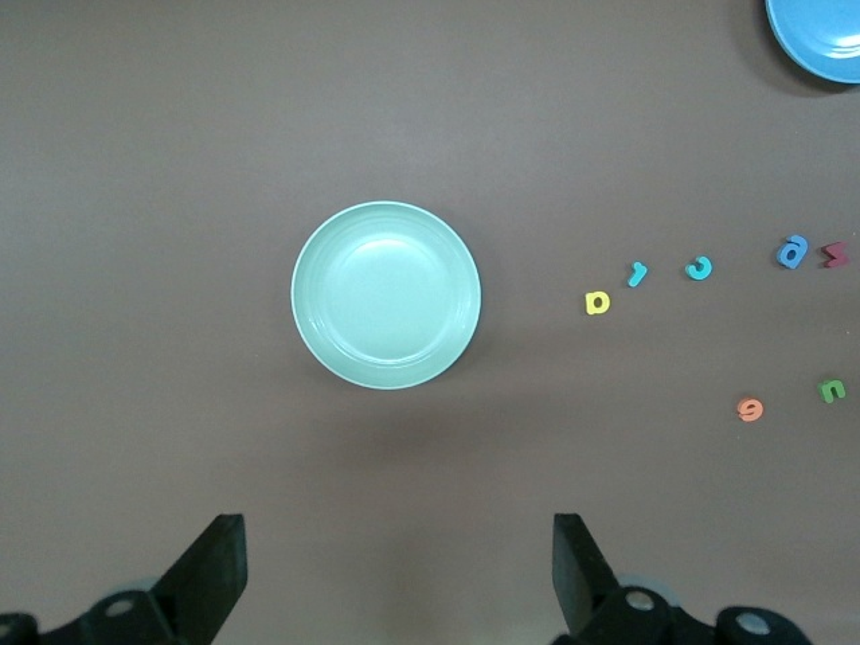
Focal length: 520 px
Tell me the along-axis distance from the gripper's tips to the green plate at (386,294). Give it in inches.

15.9in.

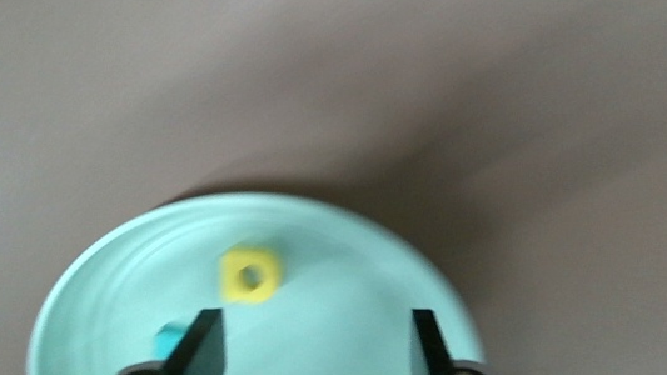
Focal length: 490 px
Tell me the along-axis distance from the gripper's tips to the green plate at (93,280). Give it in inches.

1.6in.

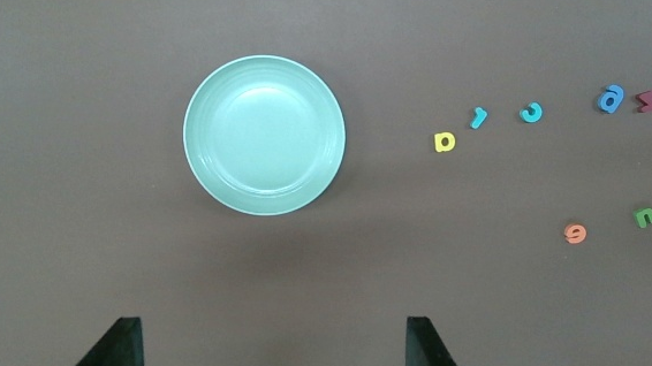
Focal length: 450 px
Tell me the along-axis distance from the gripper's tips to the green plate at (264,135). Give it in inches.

16.0in.

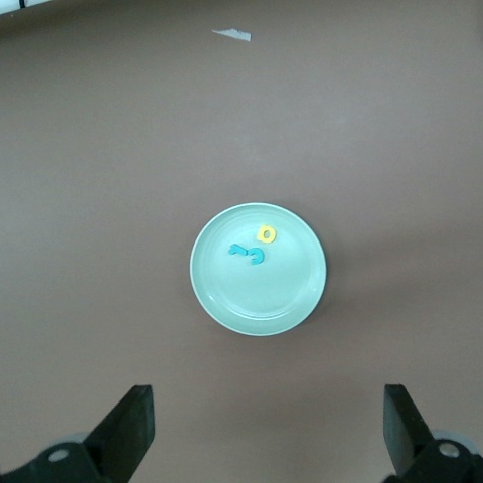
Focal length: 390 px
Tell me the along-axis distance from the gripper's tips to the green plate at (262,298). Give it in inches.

16.7in.

